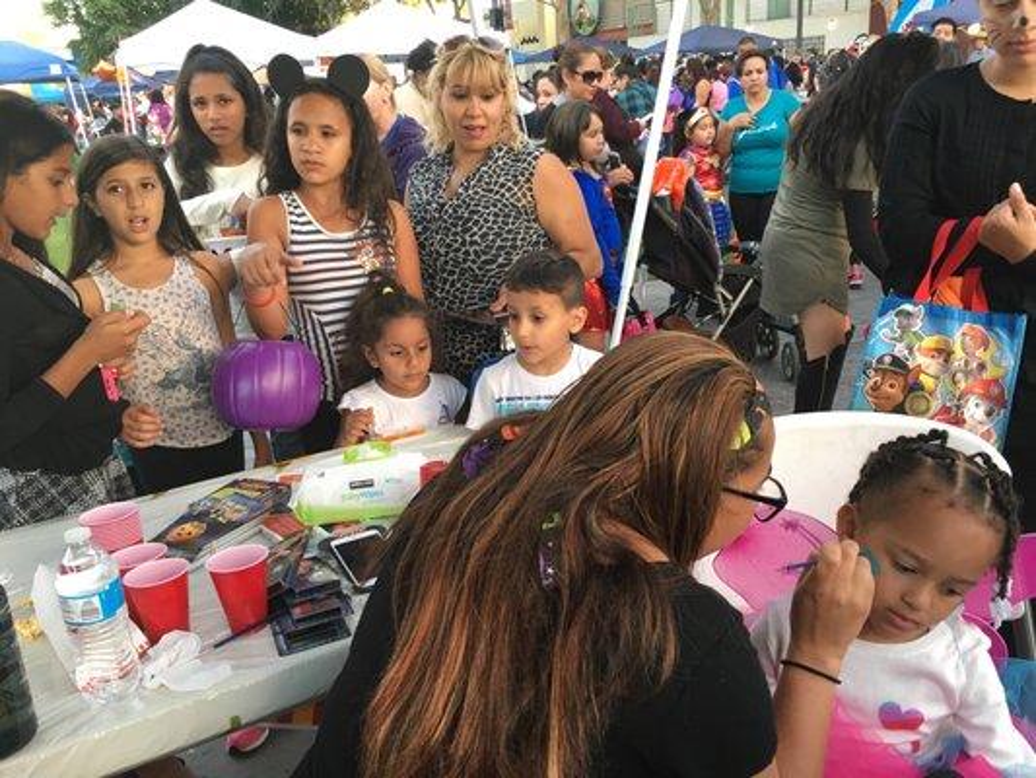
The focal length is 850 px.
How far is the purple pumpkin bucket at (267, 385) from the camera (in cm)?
229.9
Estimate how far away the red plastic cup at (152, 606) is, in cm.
155.2
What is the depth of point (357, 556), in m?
1.794
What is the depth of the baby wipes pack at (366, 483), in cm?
201.6
